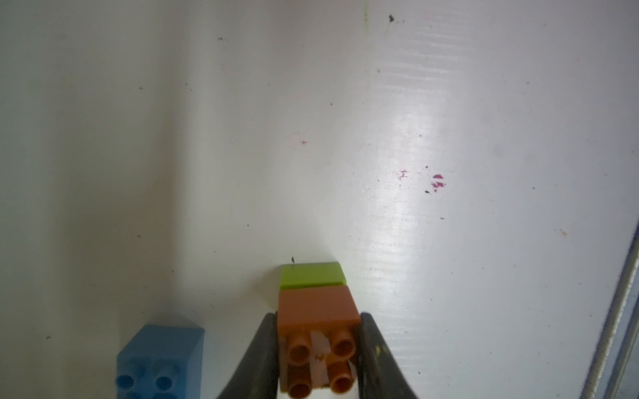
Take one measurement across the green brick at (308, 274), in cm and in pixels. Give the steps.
Actual size ≈ 3.1 cm
Edges: (280, 277), (342, 272)
Size in the image = sqrt((342 - 280)^2 + (277 - 272)^2) = 62 px
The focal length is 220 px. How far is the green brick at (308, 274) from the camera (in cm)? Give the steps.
Depth = focal length * actual size / size in the image = 220 * 3.1 / 62 = 11.0 cm
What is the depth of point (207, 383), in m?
0.127
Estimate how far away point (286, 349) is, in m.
0.078
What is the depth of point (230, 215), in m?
0.112
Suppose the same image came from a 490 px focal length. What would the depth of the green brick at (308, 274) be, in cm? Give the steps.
Depth = focal length * actual size / size in the image = 490 * 3.1 / 62 = 24.5 cm
